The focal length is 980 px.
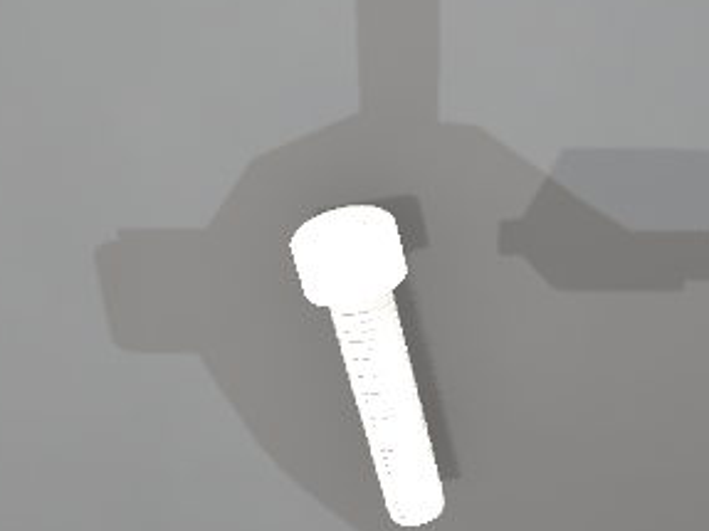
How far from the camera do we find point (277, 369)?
263 millimetres

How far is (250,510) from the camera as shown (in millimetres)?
287

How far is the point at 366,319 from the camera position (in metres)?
0.231

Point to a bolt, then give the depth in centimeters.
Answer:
(374, 347), 23.4 centimeters

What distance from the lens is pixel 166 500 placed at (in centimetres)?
28.9

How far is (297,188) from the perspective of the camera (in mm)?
239

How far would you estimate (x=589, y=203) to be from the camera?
0.233 m

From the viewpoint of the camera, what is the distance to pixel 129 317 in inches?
10.26

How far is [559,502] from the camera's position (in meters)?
0.275
